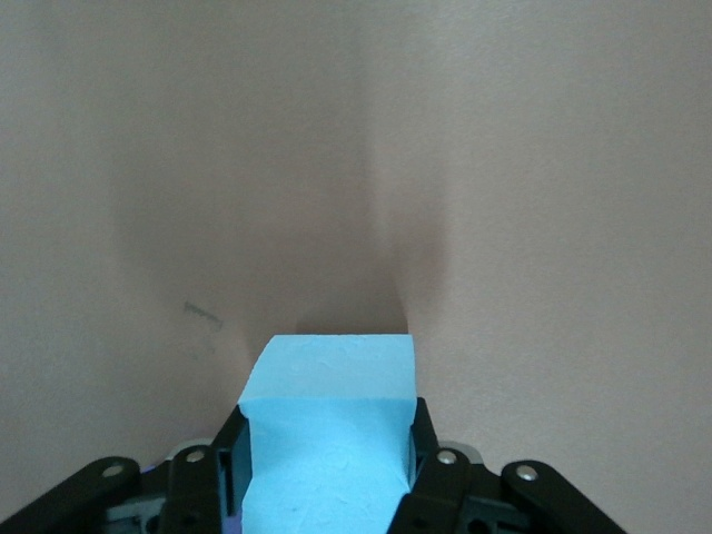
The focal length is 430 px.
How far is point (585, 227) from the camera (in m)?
0.182
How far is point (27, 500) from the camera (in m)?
0.220
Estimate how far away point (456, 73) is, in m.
0.177
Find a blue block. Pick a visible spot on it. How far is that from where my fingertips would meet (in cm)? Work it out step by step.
Where the fingertips would meet: at (332, 434), depth ≈ 16.4 cm
Blue block: at (327, 435), depth ≈ 13.4 cm
Ahead = object depth − fingertip depth = 13.4 − 16.4 = -3.0 cm
Right of the fingertips ≈ 0.0 cm
Down from the fingertips ≈ -1.1 cm
Distance = √(ahead² + right² + down²) = √((-3.0)² + 0.0² + (-1.1)²) = 3.2 cm
